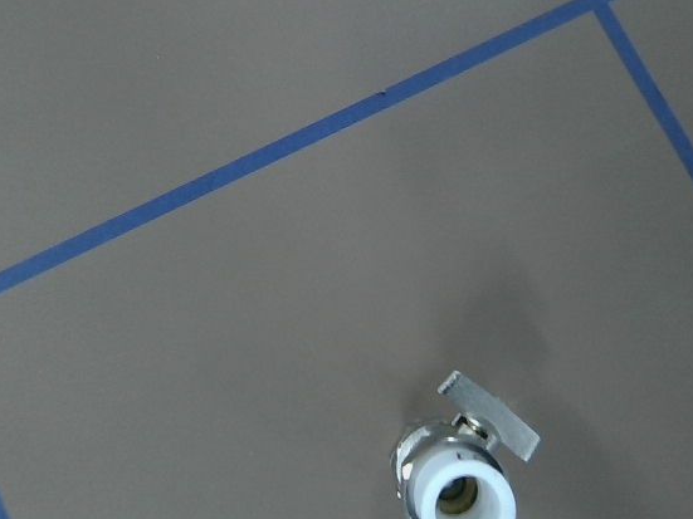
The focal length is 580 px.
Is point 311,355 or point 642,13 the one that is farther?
point 642,13

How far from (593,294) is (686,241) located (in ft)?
0.195

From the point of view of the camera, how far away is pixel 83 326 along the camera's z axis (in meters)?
0.303

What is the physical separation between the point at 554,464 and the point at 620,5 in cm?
25.5

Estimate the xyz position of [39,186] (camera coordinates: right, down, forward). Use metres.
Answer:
(-0.161, -0.038, 0.311)

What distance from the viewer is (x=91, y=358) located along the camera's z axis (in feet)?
0.988

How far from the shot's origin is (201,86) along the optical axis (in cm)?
31.7

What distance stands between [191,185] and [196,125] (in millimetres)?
33

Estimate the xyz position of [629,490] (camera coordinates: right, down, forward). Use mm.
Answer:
(145, 119, 296)

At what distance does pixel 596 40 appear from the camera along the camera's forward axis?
0.323 m

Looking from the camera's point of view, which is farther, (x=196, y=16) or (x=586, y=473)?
(x=196, y=16)

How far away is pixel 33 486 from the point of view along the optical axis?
29.4cm

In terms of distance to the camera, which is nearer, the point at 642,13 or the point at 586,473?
the point at 586,473

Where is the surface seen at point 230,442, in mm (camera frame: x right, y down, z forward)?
(-59, 93, 297)

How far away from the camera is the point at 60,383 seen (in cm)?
30.0

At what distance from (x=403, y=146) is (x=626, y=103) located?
0.416ft

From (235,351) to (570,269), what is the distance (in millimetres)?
181

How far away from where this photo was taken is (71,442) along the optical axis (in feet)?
0.972

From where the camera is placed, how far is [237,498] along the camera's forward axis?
0.294m

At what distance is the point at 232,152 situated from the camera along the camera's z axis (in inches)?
12.36

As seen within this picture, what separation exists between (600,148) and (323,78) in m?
0.156
